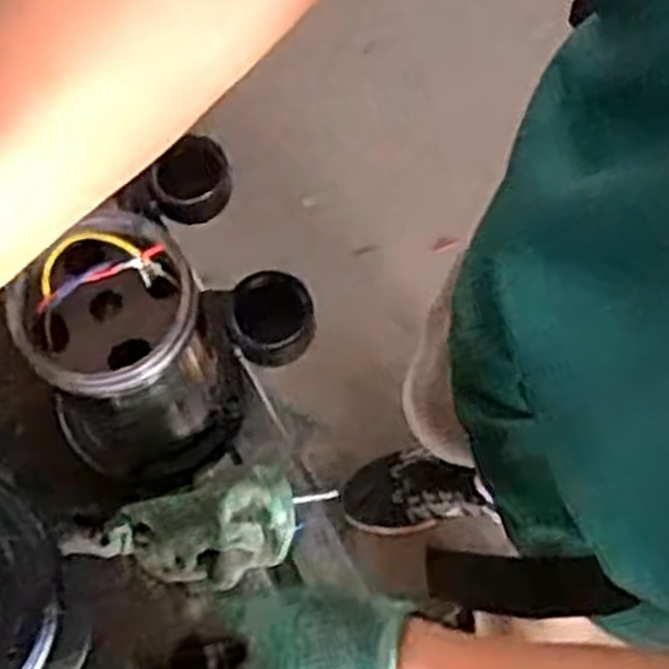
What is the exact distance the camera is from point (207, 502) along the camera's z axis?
1.902 feet

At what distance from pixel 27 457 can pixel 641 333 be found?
0.431m

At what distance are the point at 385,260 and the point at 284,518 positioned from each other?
98.3cm

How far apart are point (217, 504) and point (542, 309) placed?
23.4cm

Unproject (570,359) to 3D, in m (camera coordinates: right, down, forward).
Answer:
(0.095, 0.010, 0.421)

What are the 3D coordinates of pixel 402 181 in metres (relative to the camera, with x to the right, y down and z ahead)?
(0.102, -0.235, 1.580)

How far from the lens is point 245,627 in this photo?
0.484 metres

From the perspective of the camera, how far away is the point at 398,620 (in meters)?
0.455

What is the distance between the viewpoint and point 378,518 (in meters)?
1.374

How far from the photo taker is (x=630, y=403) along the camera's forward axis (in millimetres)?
385

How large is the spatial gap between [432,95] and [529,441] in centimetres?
116.3

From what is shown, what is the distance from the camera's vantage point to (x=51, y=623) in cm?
44.3

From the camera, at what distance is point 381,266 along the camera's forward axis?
5.094 ft

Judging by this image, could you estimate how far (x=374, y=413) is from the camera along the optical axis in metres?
1.428

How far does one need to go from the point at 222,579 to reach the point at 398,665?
6.48 inches

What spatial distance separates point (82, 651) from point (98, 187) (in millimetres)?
319

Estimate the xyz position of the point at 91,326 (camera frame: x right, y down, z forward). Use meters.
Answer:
(-0.120, -0.004, 0.497)

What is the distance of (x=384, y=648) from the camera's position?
451 mm
